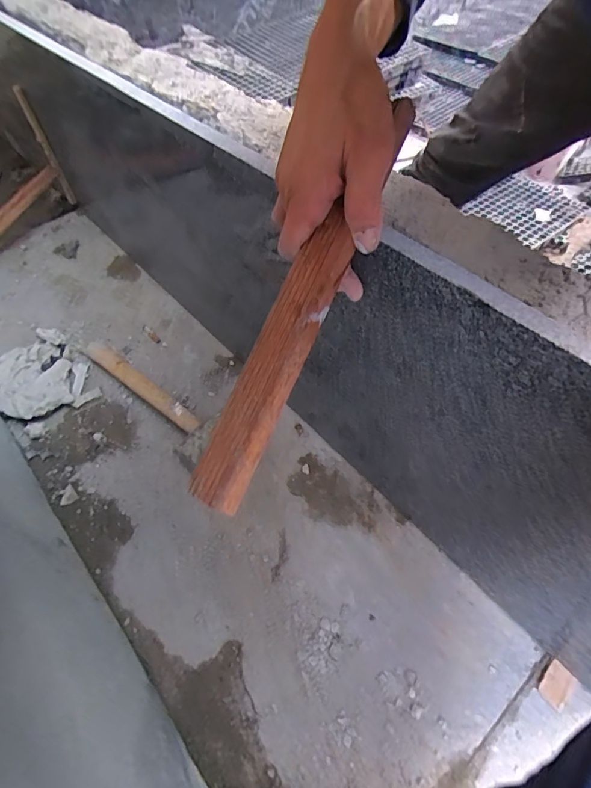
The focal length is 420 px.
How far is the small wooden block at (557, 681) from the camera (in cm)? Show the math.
Edge pixels: (568, 671), (545, 701)
Actual span ≈ 4.3 cm
Span in pixels = sqrt((568 - 545)^2 + (701 - 671)^2) = 38 px
Distance from the camera = focal length * actual span / span in pixels = 420 * 4.3 / 38 = 47.5 cm
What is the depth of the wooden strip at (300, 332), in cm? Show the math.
Edge pixels: (395, 100), (211, 508)
Actual span ≈ 30.6 cm
Span in pixels = sqrt((395 - 211)^2 + (508 - 100)^2) = 448 px
Distance from the camera = focal length * actual span / span in pixels = 420 * 30.6 / 448 = 28.7 cm
